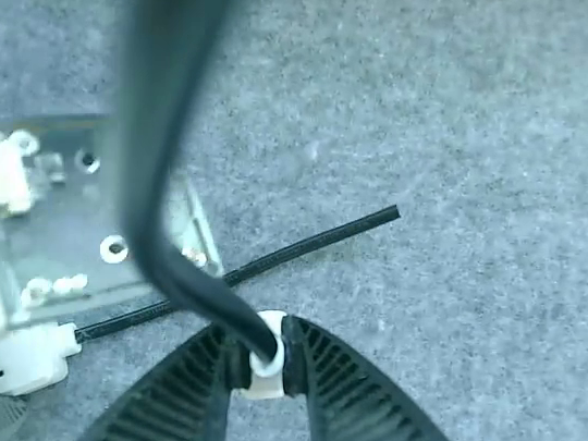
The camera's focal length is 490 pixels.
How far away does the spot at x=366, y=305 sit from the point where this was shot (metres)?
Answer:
Roughly 0.190 m
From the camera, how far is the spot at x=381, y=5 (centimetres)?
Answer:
Roughly 20.7 cm
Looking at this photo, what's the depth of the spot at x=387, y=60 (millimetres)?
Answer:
Roughly 204 mm
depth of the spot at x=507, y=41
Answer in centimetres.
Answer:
Roughly 20.5 cm
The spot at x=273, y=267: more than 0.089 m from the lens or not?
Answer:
Yep
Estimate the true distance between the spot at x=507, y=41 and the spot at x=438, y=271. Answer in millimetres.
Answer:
Roughly 101 mm
